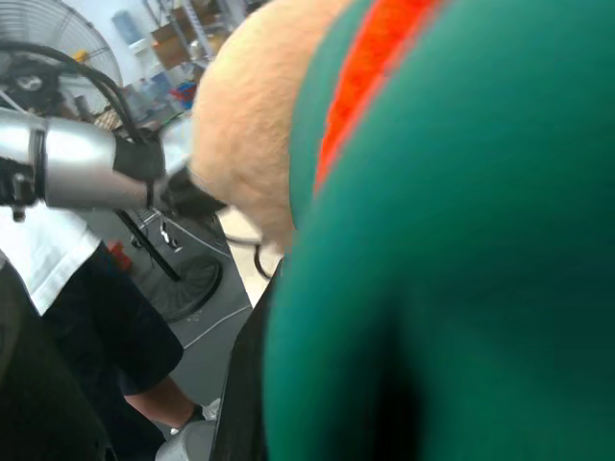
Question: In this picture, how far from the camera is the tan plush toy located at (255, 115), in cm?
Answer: 9.3 cm

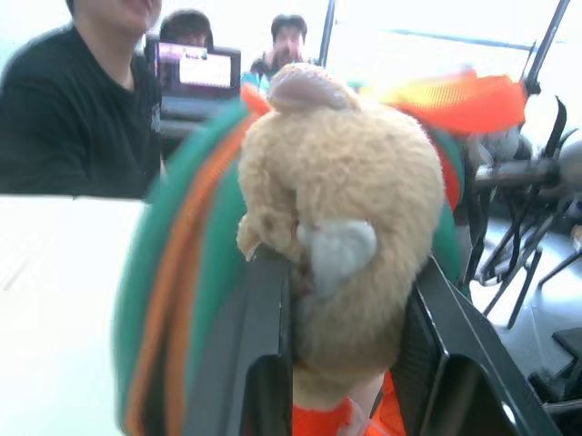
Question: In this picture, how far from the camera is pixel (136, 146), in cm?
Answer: 85.3 cm

